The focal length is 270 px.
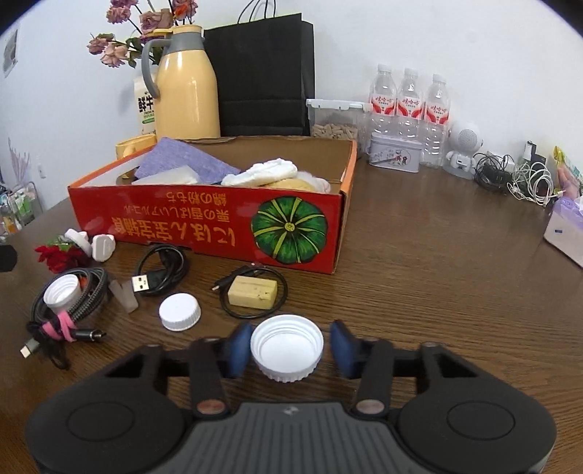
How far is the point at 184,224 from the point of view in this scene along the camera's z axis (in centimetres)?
22.7

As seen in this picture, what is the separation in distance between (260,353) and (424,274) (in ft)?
0.570

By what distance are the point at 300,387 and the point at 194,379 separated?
90 millimetres

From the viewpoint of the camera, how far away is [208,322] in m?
0.180

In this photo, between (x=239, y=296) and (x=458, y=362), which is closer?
(x=458, y=362)

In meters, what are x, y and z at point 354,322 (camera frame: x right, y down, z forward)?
(0.044, 0.041, 0.183)

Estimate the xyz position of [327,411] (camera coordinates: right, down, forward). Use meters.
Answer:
(0.008, 0.034, 0.055)

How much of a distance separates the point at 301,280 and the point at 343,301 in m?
0.038

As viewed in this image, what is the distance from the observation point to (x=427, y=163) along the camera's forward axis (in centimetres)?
54.4

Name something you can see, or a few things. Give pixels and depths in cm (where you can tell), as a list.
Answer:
- upturned white cap (288,350): 12.4 cm
- black USB cable (160,270)
- yellowish block (253,292): 18.8 cm
- tin (395,151): 47.7 cm
- tissue pack (567,233)

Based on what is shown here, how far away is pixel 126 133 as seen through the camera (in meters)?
0.769

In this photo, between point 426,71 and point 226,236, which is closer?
point 226,236

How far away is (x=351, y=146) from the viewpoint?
1.112ft

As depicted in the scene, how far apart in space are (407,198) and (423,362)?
1.154 feet

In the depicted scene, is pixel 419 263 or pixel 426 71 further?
pixel 426 71

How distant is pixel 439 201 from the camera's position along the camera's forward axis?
1.224 ft

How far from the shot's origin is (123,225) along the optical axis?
0.249 metres

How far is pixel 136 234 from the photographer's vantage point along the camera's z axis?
0.253 meters
